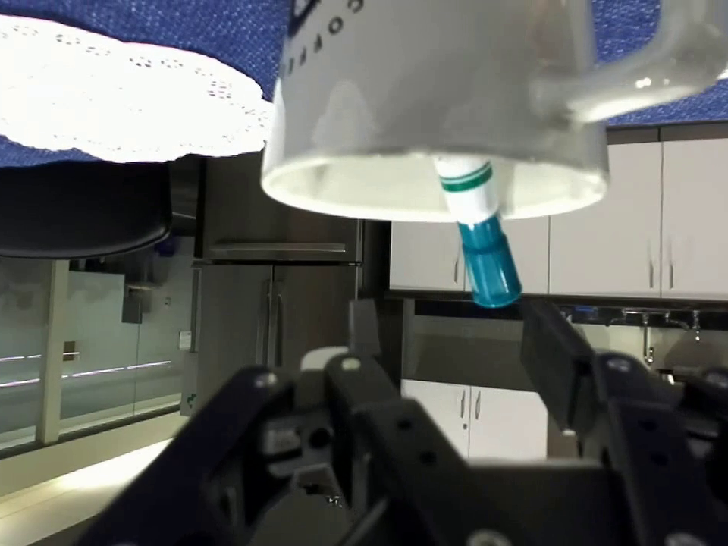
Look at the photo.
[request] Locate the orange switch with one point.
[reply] no orange switch in this image
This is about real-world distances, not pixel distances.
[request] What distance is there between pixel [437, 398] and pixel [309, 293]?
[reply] 1.04 m
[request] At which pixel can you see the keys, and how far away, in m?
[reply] not in frame
